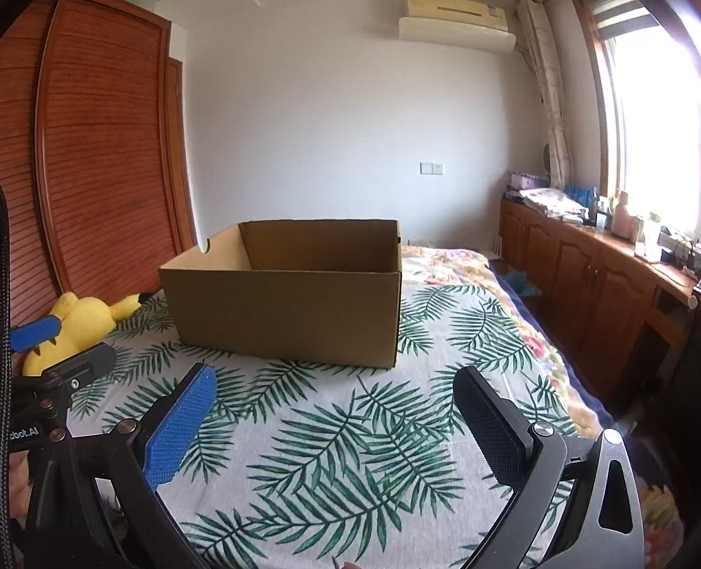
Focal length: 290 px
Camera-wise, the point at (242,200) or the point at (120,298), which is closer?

The point at (120,298).

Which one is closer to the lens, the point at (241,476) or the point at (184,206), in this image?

The point at (241,476).

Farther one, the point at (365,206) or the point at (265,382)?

The point at (365,206).

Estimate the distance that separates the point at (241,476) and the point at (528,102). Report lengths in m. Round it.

About 2.6 metres.

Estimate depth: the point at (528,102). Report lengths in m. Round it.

About 1.6 metres.

